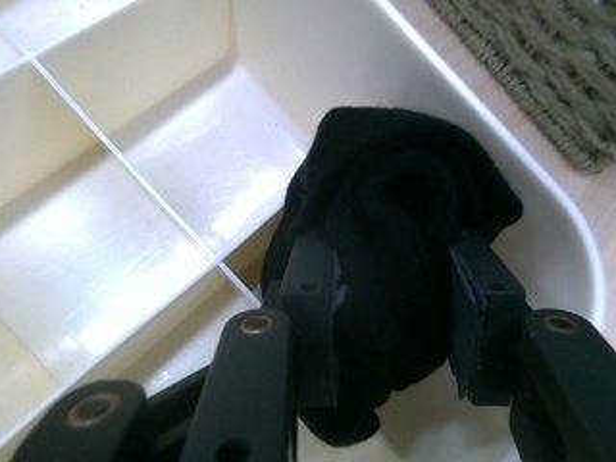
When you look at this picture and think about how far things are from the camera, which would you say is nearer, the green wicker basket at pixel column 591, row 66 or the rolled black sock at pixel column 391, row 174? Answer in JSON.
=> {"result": "rolled black sock"}
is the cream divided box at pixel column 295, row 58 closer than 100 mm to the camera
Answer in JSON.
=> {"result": false}
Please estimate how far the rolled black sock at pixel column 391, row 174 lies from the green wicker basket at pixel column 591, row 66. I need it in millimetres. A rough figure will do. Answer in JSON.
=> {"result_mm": 123}
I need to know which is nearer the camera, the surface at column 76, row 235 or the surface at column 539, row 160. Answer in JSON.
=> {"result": "surface at column 76, row 235"}
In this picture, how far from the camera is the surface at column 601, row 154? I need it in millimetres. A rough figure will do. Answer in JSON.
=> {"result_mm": 162}
